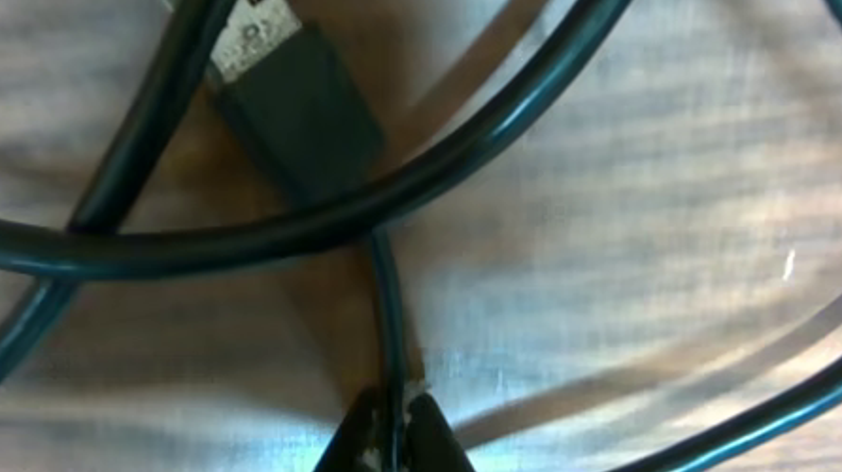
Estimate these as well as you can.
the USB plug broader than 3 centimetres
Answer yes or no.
no
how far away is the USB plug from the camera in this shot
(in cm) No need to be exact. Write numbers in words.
seven centimetres
